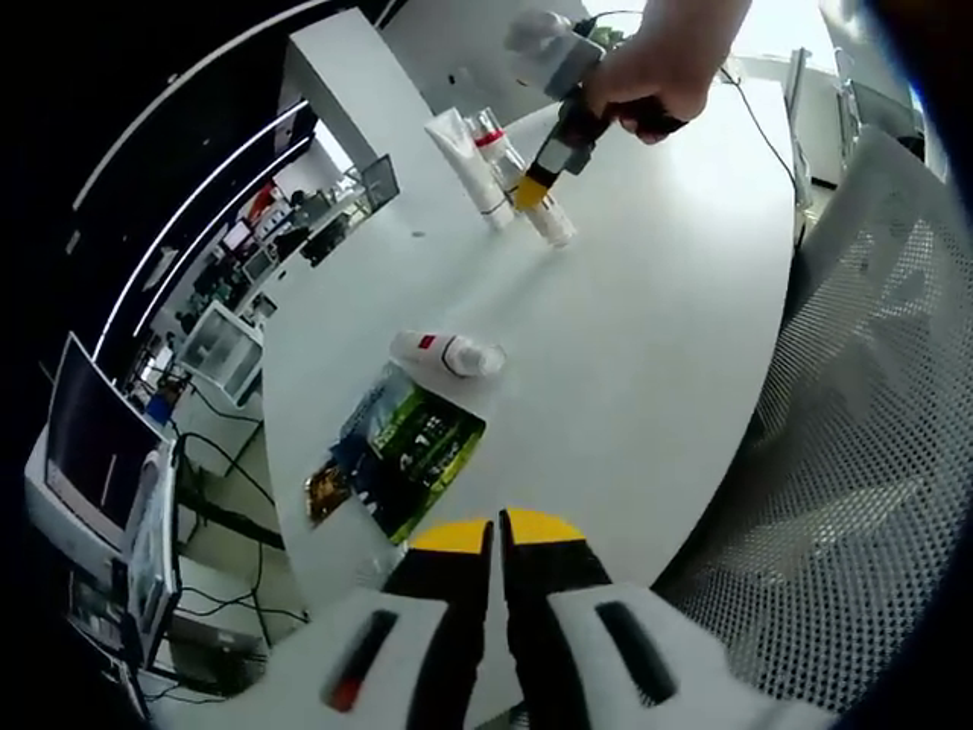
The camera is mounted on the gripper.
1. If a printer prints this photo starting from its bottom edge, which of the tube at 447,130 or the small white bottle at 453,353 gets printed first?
the small white bottle
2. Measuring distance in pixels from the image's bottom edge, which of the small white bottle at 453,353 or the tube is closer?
the small white bottle
